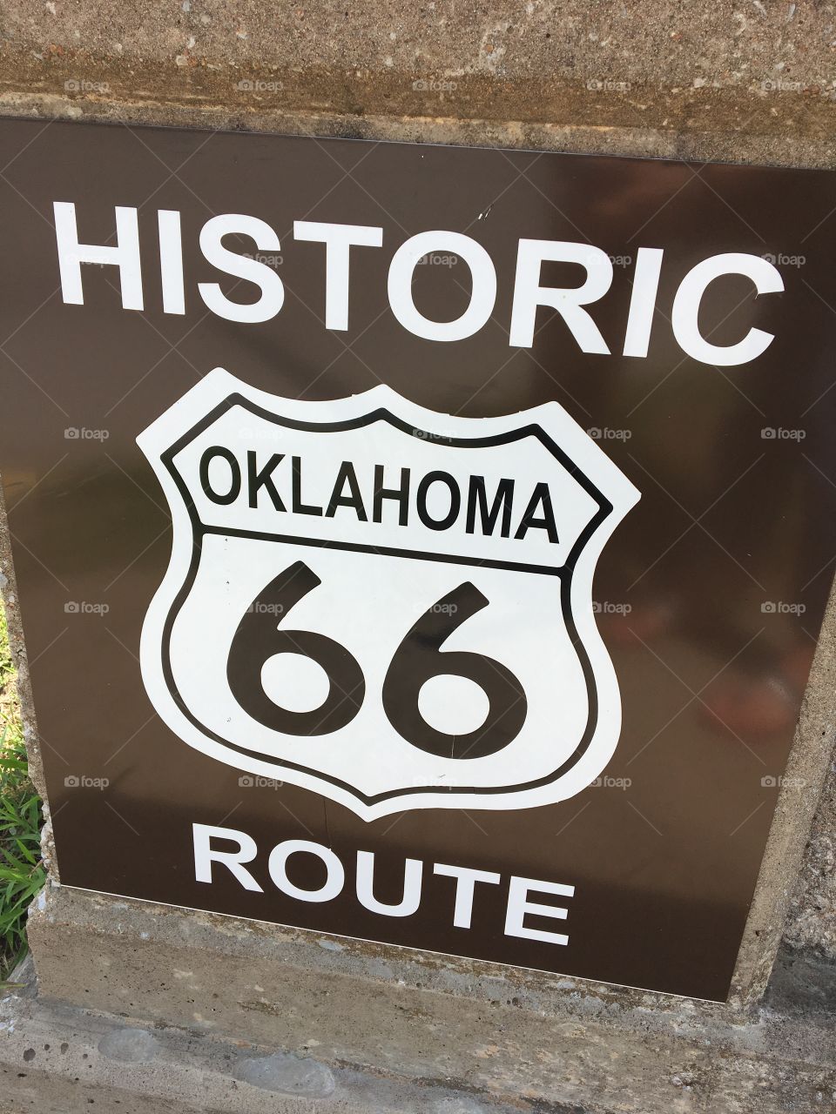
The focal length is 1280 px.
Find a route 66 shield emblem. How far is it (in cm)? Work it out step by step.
Location: (382, 596)
Opposite edges: (138, 440), (614, 685)
Apparent size = √((614 − 138)² + (685 − 440)²) = 535 px
Real size ≈ 38.0 cm
Distance = focal length × real size / apparent size = 1280 × 38.0 / 535 = 90.9 cm
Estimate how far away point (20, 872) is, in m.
1.253
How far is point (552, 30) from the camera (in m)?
0.751
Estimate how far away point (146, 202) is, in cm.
82.8
